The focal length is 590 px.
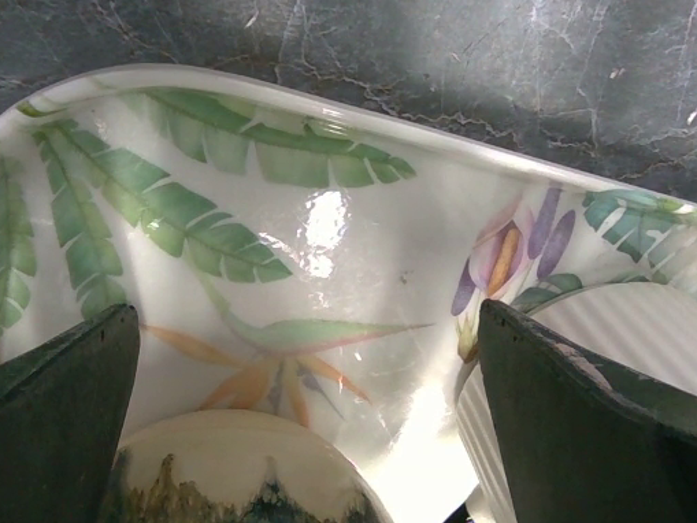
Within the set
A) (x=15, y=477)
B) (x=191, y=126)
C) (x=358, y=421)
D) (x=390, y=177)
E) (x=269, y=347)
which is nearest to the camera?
(x=15, y=477)

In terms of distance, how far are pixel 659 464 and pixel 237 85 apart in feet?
0.322

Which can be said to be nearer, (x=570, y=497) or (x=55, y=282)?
(x=570, y=497)

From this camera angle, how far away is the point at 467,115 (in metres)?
0.141

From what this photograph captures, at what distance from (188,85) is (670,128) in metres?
0.124

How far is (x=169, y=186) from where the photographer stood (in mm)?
129

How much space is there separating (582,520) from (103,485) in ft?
0.304

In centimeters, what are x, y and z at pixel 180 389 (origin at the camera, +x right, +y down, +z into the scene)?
(-4.8, 3.6, 16.7)

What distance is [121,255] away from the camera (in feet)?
0.447

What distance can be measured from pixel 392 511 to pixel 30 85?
0.650 feet

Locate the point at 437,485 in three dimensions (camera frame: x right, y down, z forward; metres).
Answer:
(0.033, 0.085, 0.231)

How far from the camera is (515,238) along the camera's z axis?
0.538 feet

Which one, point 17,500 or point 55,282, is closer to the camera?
point 17,500

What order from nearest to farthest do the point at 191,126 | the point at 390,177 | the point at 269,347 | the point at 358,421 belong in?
the point at 191,126 → the point at 390,177 → the point at 269,347 → the point at 358,421

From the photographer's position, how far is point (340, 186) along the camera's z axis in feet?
0.460

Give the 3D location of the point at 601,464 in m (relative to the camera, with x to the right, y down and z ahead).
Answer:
(0.036, 0.029, 0.088)

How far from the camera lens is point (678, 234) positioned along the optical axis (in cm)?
18.1

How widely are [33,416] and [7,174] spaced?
5.4 cm

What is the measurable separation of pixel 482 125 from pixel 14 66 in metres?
0.103

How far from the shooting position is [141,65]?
115 millimetres

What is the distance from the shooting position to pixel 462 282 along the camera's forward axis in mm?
169

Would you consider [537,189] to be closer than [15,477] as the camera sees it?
No

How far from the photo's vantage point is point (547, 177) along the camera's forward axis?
155 millimetres
